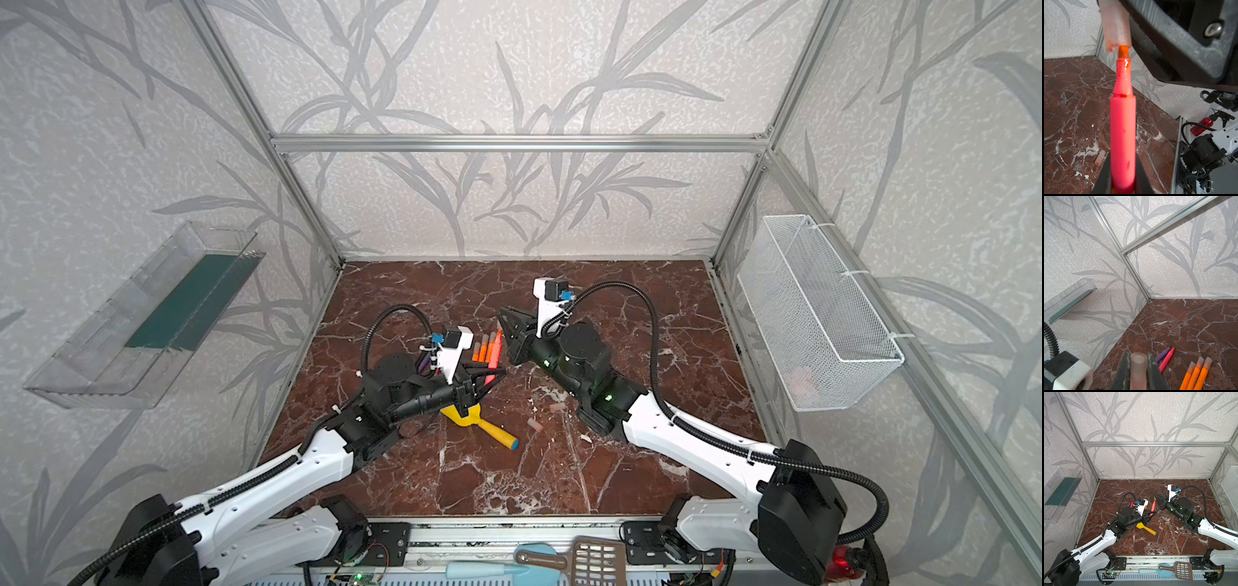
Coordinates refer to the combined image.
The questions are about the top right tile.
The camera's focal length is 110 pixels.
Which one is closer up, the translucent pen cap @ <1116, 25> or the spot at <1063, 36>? translucent pen cap @ <1116, 25>
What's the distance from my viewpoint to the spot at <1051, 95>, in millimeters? 342
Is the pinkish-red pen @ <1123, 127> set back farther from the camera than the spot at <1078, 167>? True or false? False.
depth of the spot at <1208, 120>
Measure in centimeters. 63.0
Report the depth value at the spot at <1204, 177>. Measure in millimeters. 452
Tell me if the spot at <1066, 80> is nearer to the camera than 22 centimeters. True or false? False.
